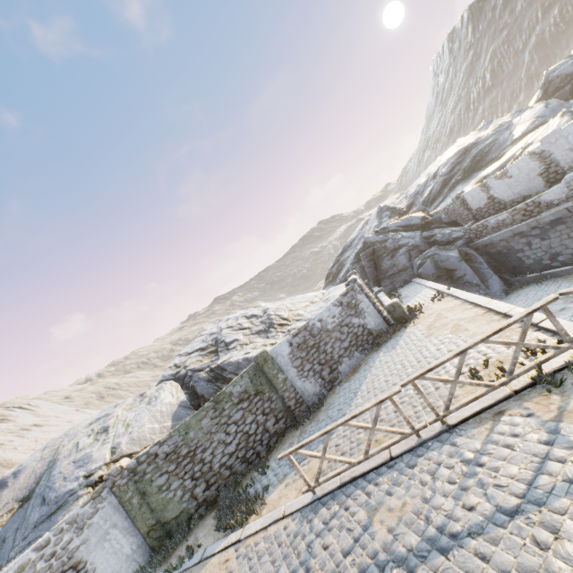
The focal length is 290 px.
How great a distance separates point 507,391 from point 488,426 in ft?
2.99

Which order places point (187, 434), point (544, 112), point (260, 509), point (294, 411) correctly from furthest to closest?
point (544, 112)
point (294, 411)
point (187, 434)
point (260, 509)

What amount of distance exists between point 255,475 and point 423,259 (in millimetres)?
16872

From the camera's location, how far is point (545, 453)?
4.36 meters

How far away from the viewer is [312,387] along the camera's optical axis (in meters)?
12.3

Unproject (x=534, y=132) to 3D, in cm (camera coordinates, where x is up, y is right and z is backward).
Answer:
(1180, 1909, -2202)

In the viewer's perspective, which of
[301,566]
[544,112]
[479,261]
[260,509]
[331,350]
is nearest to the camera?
[301,566]

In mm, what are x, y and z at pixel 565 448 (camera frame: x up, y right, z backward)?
(-2391, 4126, -4238)

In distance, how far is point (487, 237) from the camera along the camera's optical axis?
1784 cm

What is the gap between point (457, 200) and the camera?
761 inches

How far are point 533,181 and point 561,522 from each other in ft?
56.5

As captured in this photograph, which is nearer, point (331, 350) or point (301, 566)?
point (301, 566)

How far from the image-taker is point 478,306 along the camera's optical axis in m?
10.2

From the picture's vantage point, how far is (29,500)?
39.3ft

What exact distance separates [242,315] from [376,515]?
1933 centimetres

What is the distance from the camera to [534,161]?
47.5ft

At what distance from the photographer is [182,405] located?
1412 centimetres

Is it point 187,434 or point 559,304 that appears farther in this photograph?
point 559,304

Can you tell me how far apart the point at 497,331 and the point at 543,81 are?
1497 inches

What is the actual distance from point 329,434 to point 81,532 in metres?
8.81

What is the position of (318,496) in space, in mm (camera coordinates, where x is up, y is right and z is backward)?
(-5001, 757, -6824)

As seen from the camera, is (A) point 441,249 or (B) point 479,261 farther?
(A) point 441,249

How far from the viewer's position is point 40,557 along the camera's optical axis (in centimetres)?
840
